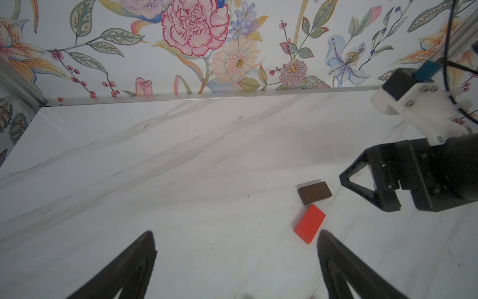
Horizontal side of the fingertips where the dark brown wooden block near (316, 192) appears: right
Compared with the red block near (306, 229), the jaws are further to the left in the image.
